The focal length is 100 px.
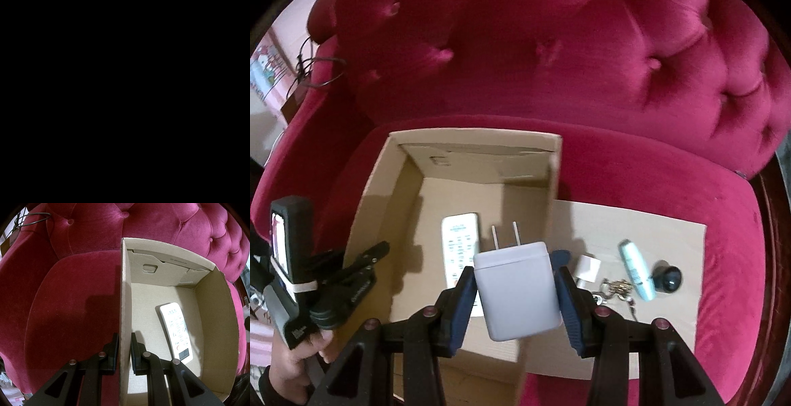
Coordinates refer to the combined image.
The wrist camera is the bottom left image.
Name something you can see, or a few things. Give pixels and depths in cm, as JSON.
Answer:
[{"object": "white remote", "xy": [176, 331], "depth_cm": 15.9}, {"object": "open cardboard box", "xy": [125, 290], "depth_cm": 8.5}]

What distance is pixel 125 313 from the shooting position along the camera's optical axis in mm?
81

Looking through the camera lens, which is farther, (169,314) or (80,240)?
(80,240)

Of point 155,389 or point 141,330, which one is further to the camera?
point 141,330

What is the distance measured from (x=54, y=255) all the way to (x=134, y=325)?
39.8cm

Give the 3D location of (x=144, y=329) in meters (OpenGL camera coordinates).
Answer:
(0.042, -0.037, -0.181)

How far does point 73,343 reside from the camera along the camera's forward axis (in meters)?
0.165

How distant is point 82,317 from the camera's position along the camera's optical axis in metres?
0.187

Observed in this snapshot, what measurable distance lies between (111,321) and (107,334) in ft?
0.088

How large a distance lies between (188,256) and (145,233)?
0.183 metres

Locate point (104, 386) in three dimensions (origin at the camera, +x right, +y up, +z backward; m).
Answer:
(-0.034, -0.139, -0.135)

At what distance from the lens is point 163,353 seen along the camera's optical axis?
163mm

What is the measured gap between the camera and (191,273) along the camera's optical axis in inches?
6.54

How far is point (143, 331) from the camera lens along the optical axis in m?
0.180

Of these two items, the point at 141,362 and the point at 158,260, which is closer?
the point at 141,362

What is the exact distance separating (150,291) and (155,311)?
1.87 inches

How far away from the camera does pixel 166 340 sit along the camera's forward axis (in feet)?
0.565

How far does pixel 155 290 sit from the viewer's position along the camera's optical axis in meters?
0.213
